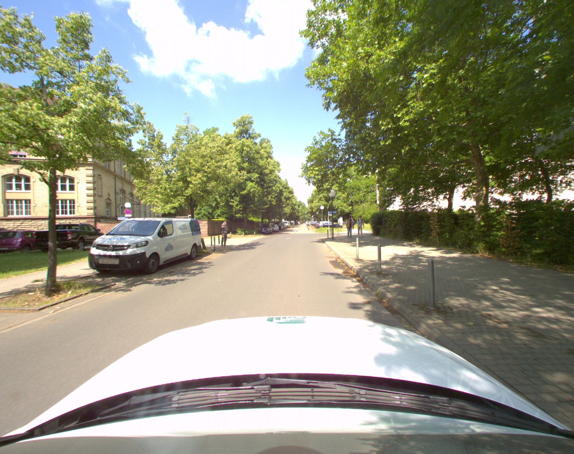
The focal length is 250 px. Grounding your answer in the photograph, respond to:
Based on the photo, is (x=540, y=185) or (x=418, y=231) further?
(x=540, y=185)

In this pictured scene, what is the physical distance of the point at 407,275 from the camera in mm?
6353

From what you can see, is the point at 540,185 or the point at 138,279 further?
the point at 540,185

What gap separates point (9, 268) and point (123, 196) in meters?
26.9

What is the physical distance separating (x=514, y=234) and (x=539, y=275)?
262 centimetres

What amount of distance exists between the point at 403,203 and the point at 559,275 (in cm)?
1762

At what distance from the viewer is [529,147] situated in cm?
799

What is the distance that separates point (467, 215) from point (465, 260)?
13.1ft

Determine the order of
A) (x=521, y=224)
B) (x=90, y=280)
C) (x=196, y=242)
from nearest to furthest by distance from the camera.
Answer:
(x=90, y=280)
(x=521, y=224)
(x=196, y=242)

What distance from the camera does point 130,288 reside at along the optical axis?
21.1 ft

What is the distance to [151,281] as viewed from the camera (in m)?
7.10

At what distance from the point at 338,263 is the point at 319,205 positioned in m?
38.4

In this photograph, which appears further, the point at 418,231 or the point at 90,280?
the point at 418,231

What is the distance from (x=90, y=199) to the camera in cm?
2536

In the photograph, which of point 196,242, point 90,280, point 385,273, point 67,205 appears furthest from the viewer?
point 67,205

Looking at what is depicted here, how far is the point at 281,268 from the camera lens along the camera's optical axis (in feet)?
27.9

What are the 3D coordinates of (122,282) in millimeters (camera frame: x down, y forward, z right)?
(1559, 6956, -4681)

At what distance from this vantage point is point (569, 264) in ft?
22.1

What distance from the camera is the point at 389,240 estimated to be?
1627 centimetres

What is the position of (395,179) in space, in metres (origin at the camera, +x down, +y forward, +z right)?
(-5.30, 27.89, 12.16)

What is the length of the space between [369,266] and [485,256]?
4.47 m

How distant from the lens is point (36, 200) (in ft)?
78.6

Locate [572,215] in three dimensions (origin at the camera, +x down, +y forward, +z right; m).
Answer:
(-0.30, 6.54, 7.42)
